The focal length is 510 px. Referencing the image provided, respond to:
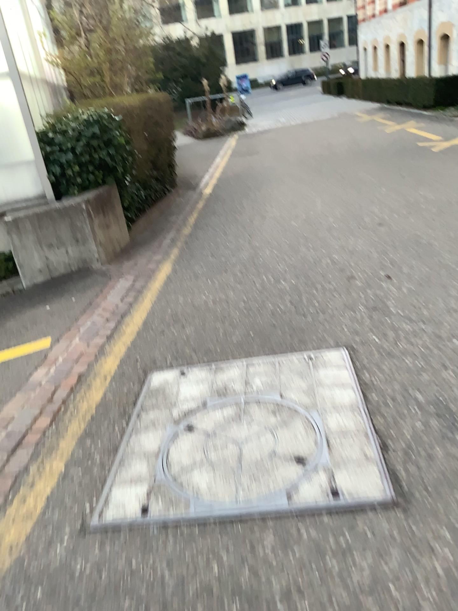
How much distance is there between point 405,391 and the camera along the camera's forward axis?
227 centimetres

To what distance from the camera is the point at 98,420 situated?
248 cm

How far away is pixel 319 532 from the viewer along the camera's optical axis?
1.65m

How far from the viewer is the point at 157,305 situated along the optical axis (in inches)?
152

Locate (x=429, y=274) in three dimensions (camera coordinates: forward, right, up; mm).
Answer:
(3484, 1382, 167)

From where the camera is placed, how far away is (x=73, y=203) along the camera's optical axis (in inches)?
189

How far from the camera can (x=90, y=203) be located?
4.90 meters

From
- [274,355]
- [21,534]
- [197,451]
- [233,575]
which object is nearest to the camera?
[233,575]

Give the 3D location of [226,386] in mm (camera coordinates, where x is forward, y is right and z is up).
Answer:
(2541, -6, -439)

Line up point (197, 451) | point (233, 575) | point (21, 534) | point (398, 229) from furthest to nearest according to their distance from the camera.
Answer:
point (398, 229)
point (197, 451)
point (21, 534)
point (233, 575)

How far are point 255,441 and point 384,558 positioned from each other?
0.71 meters

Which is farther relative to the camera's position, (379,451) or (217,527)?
(379,451)

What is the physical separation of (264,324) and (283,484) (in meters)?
1.43

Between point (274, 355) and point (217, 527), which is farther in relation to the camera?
point (274, 355)

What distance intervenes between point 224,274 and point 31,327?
1557 mm

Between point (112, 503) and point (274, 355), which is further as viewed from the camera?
point (274, 355)

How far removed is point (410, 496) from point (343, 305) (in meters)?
1.65

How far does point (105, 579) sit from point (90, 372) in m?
1.50

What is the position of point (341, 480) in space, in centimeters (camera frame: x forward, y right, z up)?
(184, 41, -65)

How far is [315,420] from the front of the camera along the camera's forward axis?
2.18m

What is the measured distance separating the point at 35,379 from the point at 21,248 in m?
2.08

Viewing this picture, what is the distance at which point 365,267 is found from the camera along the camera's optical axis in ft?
12.5

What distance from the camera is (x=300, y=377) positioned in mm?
2520
